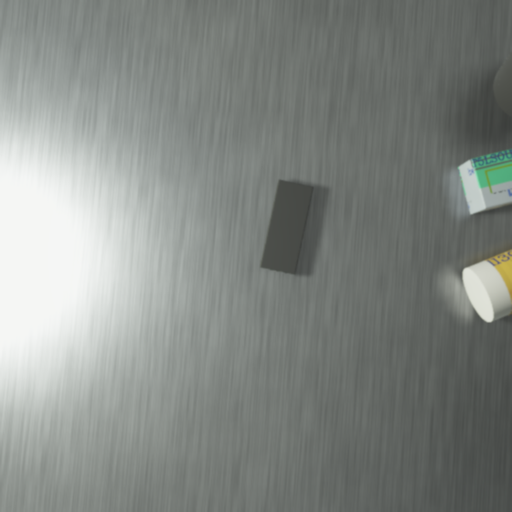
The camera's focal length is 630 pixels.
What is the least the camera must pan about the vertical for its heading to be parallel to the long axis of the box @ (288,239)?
15°
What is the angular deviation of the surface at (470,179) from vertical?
0°
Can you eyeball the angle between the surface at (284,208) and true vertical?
90°
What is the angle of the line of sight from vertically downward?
3°
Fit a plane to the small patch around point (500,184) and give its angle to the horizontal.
0°
